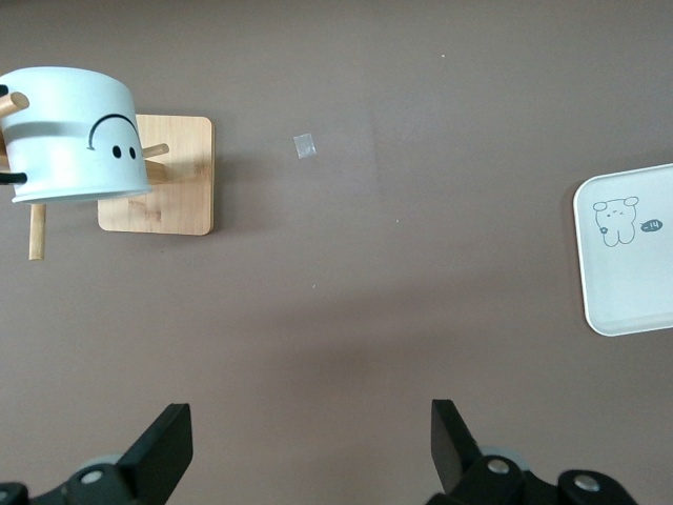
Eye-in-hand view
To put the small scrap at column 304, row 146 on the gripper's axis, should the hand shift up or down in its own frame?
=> Move up.
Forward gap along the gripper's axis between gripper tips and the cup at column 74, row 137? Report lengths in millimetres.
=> 127 mm ahead.
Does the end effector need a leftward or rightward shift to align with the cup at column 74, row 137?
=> Confirmed: left.
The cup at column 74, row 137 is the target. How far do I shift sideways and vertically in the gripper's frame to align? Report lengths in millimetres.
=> Go 174 mm left and 134 mm up.
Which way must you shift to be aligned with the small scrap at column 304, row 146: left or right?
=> Left, I think.
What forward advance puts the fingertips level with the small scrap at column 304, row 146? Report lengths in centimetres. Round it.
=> Looks like 40 cm.
